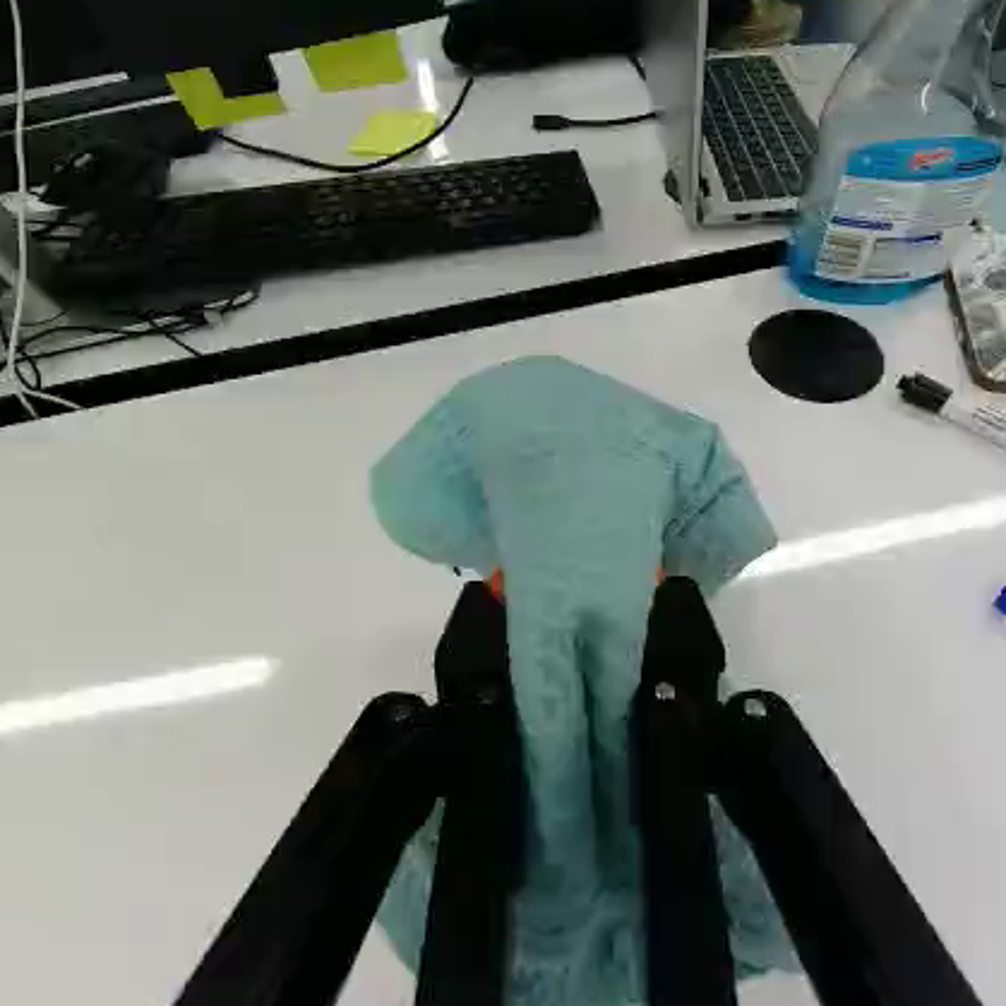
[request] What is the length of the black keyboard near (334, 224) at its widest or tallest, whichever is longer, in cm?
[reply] 42.6 centimetres
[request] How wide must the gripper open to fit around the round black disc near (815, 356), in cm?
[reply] 8.8 centimetres
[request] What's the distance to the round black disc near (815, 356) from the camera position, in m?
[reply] 0.393 metres
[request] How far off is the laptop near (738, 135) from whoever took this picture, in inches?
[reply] 20.6 inches
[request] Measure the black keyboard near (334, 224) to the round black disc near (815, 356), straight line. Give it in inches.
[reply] 15.0 inches
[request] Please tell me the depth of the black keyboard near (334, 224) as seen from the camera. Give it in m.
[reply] 0.457 metres
